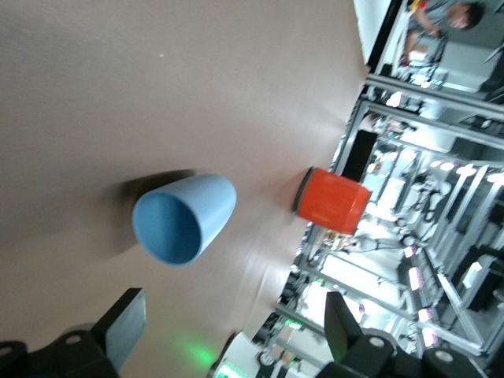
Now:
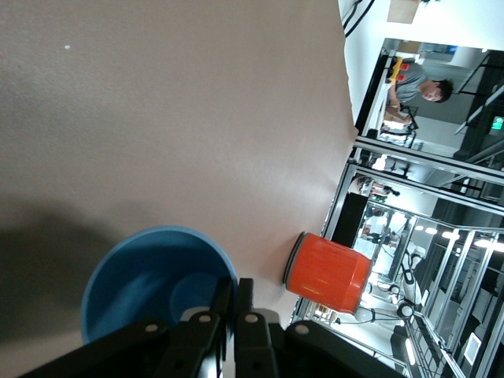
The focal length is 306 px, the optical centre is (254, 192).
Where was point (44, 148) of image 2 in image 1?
[147, 114]
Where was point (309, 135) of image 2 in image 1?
[318, 80]
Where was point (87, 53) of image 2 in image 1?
[166, 53]
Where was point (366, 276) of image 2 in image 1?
[365, 204]
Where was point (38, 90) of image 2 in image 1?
[145, 81]
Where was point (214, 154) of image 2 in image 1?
[239, 107]
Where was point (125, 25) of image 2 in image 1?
[185, 30]
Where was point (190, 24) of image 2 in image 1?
[223, 16]
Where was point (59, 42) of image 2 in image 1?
[154, 51]
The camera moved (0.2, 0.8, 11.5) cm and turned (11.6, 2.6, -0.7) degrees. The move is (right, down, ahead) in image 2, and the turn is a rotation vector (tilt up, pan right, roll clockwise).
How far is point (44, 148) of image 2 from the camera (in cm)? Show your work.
Same point in image 1: (147, 114)
Lens distortion: small
With the camera's turn undone = (147, 114) rotated by (-11.6, -2.6, 0.7) degrees = (135, 175)
Disparity in x = 135 − 44 = 91 px
Pixels from centre = 135 − 254 = -119 px
Depth = (focal length × move right − pixels from centre × move ahead) ÷ disparity = (306 × 0.2 − (-119) × 11.5) ÷ 91 = (61.2 − (-1368.5)) ÷ 91 = 1429.7 ÷ 91 = 15.7 cm
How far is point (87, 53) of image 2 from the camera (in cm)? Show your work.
Same point in image 1: (166, 53)
Lens distortion: small
With the camera's turn undone = (166, 53) rotated by (-11.6, -2.6, 0.7) degrees = (158, 120)
Disparity in x = 158 − 87 = 71 px
Pixels from centre = 158 − 254 = -96 px
Depth = (focal length × move right − pixels from centre × move ahead) ÷ disparity = (306 × 0.2 − (-96) × 11.5) ÷ 71 = (61.2 − (-1104)) ÷ 71 = 1165.2 ÷ 71 = 16.4 cm
